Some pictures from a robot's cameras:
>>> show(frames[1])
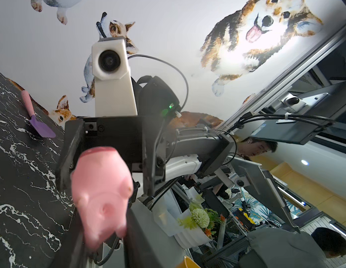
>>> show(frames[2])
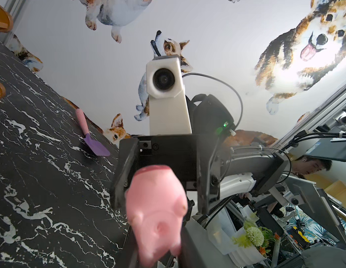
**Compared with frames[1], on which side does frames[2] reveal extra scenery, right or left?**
left

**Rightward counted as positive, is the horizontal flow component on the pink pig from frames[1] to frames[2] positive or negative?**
positive

